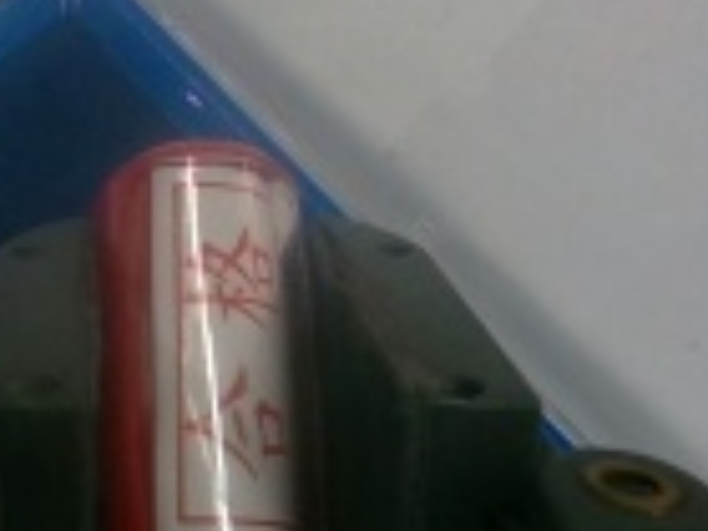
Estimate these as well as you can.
Compare the depth of pixel [53, 285] and pixel [93, 73]; which is closer to the camera?
A. pixel [53, 285]
B. pixel [93, 73]
Answer: A. pixel [53, 285]
camera to pixel [609, 346] distance pls
A. 2 inches
B. 4 inches
C. 1 inch
D. 7 inches
Answer: D. 7 inches
Camera distance of pixel [407, 513]?
A. 3 inches
B. 7 inches
Answer: A. 3 inches
How far is pixel [523, 12] from pixel [407, 513]?
A. 11 inches
B. 47 inches
C. 5 inches
D. 23 inches
Answer: C. 5 inches
From the camera, how far is pixel [700, 73]?
A. 4 inches
B. 8 inches
Answer: B. 8 inches
which of pixel [523, 12] and pixel [22, 326] does the camera see from farther away
A. pixel [523, 12]
B. pixel [22, 326]
Answer: A. pixel [523, 12]
